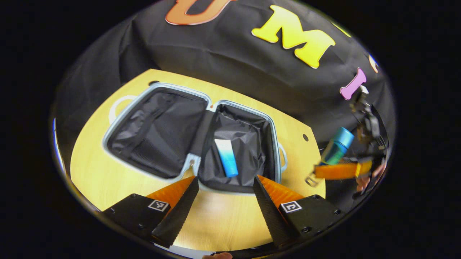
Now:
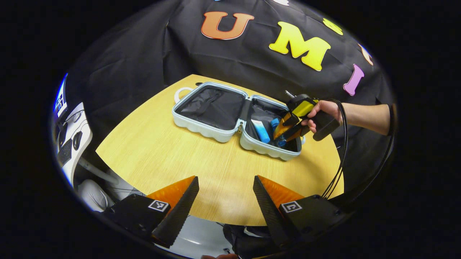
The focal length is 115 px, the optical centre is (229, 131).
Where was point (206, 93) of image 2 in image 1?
[153, 101]
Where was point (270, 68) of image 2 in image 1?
[249, 60]
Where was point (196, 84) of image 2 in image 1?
[149, 84]
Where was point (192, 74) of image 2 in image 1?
[150, 68]
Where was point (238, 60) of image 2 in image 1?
[206, 49]
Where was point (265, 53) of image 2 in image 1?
[244, 39]
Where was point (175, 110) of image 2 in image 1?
[108, 140]
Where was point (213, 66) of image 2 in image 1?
[174, 58]
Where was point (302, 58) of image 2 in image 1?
[296, 50]
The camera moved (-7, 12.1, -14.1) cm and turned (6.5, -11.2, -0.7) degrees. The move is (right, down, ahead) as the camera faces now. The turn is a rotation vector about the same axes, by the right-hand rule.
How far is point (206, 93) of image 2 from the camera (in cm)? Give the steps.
Match in image 1: (153, 101)
Lens distortion: too large to triangulate
Depth by eye ≈ 48.2 cm
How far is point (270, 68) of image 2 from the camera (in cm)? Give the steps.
Match in image 1: (249, 60)
Lens distortion: too large to triangulate
Depth by eye ≈ 56.0 cm
